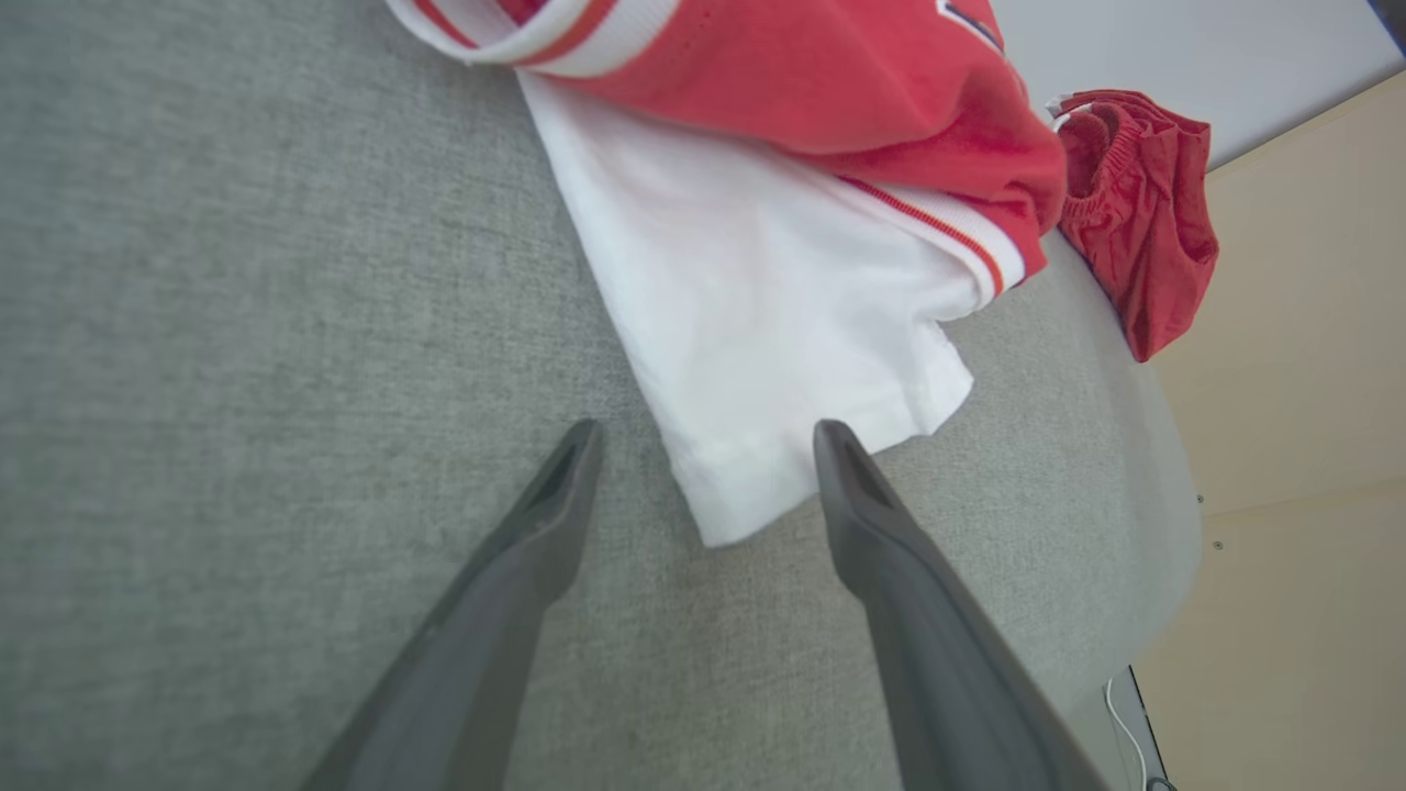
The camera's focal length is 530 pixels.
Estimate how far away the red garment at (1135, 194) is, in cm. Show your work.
Actual size ≈ 17.3 cm
Opposite edges: (1129, 92), (1147, 359)
Apparent size = √((1147 - 1129)² + (359 - 92)²) = 268 px
Depth = focal length · actual size / apparent size = 530 · 17.3 / 268 = 34.2 cm
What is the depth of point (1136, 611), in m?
0.270
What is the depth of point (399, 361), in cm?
7.8
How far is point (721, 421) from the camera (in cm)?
10.8
